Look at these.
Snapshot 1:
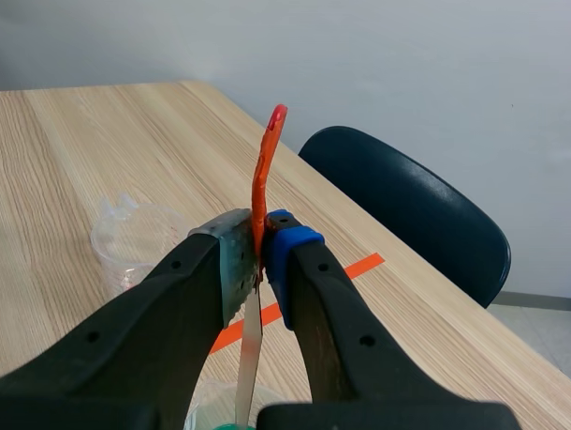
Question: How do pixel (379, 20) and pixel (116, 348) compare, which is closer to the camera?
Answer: pixel (116, 348)

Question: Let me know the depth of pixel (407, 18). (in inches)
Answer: 32.8 in

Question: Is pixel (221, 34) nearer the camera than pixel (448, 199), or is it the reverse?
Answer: pixel (448, 199)

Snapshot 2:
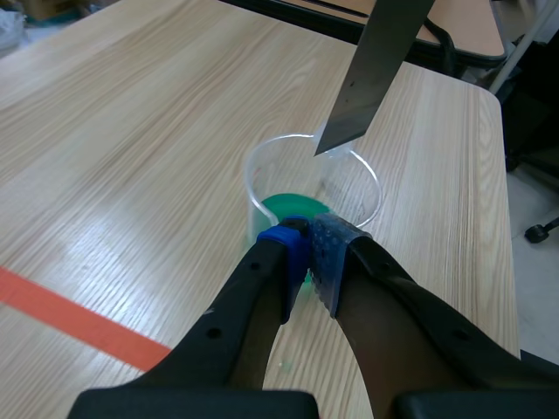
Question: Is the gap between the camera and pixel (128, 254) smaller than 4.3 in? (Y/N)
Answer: N

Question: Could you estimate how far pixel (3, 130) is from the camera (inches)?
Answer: 13.1 in

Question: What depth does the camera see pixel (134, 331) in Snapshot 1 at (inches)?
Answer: 2.6 in

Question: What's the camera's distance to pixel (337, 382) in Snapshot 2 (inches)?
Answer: 9.2 in

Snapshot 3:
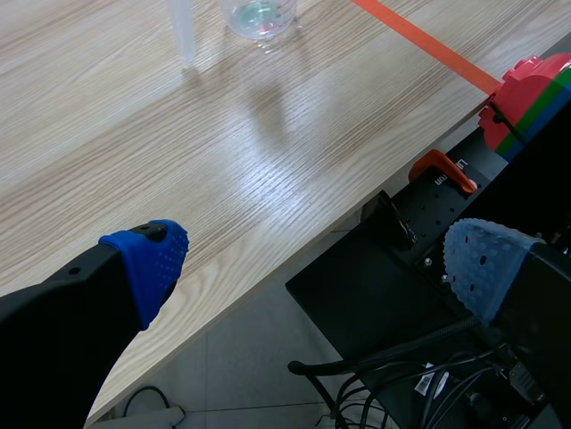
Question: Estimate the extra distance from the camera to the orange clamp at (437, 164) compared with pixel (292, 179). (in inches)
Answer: 8.9 in

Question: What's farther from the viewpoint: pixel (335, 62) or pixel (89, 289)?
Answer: pixel (335, 62)

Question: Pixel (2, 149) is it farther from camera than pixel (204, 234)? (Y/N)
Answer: Y

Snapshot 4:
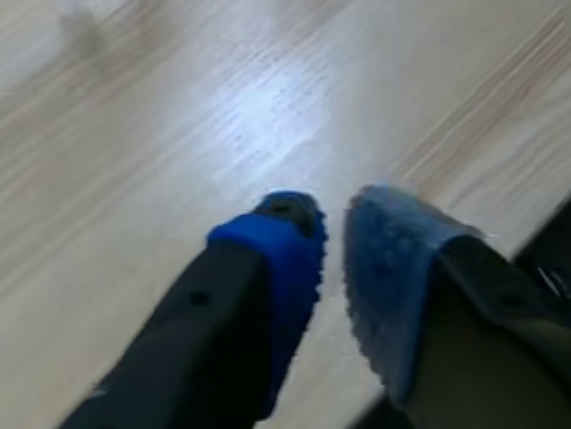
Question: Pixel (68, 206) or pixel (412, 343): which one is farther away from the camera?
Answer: pixel (68, 206)

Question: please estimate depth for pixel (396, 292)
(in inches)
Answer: 4.3 in

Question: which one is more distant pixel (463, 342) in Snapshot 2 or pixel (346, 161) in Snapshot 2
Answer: pixel (346, 161) in Snapshot 2

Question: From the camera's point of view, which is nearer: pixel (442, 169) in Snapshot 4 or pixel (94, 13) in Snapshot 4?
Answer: pixel (442, 169) in Snapshot 4

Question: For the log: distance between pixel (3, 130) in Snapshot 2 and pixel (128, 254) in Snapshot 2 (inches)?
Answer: 7.9 in

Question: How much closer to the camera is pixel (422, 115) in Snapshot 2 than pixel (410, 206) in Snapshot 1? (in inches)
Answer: 7.0 in

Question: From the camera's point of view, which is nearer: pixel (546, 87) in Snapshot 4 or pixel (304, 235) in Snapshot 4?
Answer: pixel (304, 235) in Snapshot 4

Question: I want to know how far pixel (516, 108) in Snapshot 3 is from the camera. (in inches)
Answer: 11.6 in

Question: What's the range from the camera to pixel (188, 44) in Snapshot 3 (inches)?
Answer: 12.9 in

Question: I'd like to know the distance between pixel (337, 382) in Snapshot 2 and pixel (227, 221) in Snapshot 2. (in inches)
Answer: 6.2 in

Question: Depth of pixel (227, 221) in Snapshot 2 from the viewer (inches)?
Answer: 12.0 in

